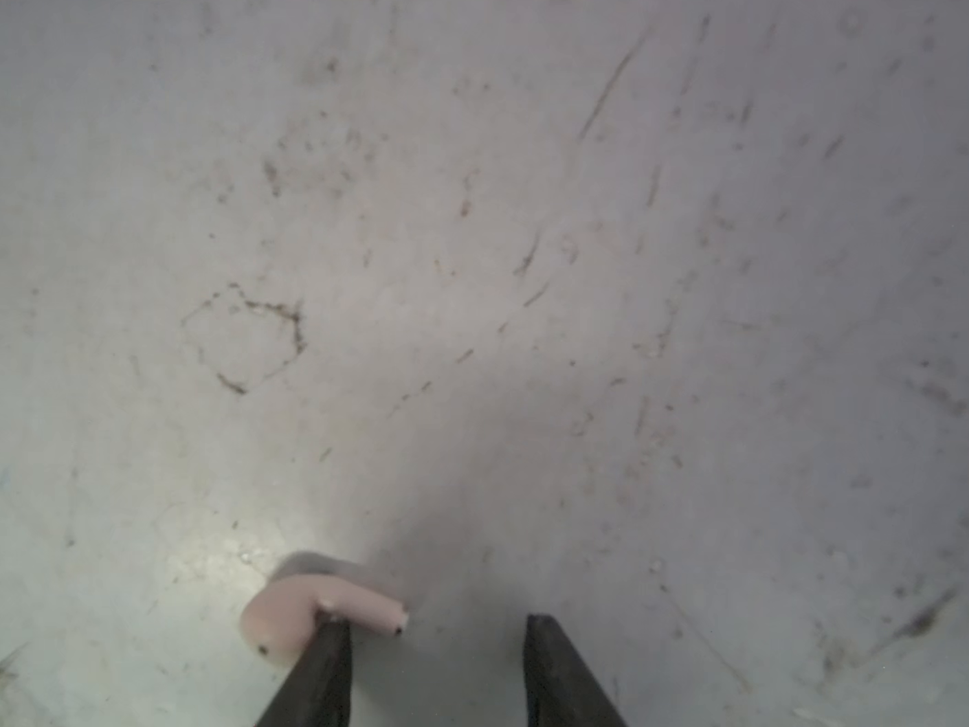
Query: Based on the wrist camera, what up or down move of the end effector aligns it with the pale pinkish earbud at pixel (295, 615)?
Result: Up 0.004 meters.
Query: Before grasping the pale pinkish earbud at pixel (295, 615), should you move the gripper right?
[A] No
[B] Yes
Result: [A] No
